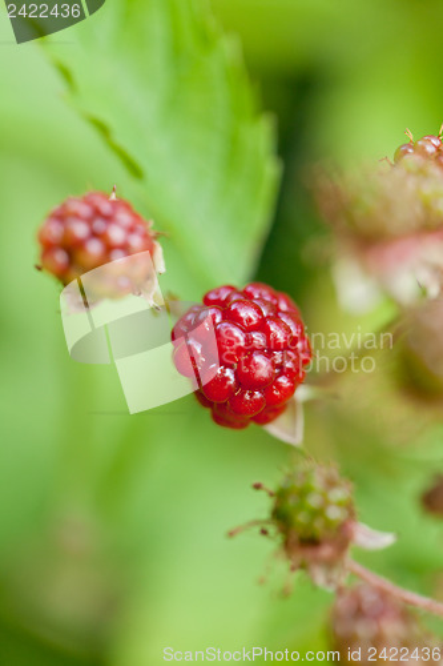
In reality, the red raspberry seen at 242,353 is 1.5 centimeters wide.
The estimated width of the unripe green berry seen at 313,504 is 1.0 centimeters.
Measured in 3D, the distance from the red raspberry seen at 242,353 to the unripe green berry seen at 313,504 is 2.9 centimeters.
